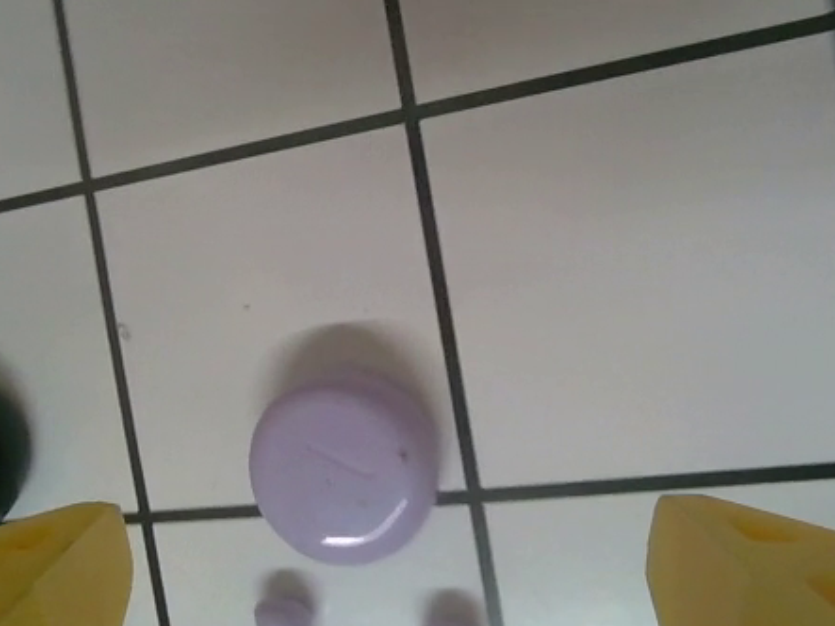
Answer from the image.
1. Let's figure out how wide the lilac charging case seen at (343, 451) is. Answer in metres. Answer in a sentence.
Measured across, the lilac charging case seen at (343, 451) comes to 0.048 metres.
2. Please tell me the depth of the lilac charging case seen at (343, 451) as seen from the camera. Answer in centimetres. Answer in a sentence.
The z-distance from the camera to the lilac charging case seen at (343, 451) is 18.1 centimetres.
